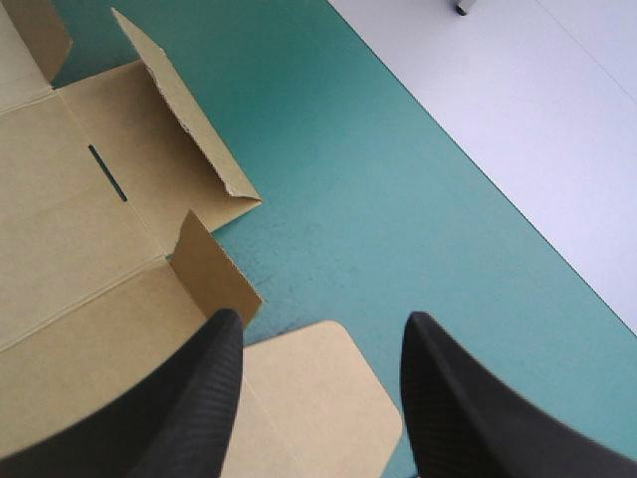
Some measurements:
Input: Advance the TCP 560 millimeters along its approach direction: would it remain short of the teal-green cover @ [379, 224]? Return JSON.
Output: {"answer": false}
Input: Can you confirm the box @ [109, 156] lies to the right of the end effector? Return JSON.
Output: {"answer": false}
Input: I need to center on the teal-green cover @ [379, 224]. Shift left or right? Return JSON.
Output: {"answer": "right"}
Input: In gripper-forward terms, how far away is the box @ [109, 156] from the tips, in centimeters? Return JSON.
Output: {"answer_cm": 31.7}
